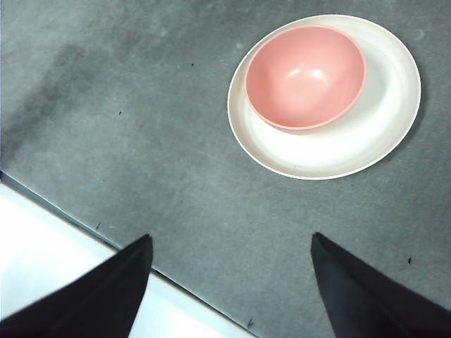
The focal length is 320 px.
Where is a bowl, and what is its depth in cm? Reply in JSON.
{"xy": [306, 74], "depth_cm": 39.3}
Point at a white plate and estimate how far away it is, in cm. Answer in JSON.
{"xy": [337, 149], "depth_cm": 35.0}
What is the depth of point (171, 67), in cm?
46.2
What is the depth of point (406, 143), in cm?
33.3
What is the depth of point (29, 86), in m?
0.54
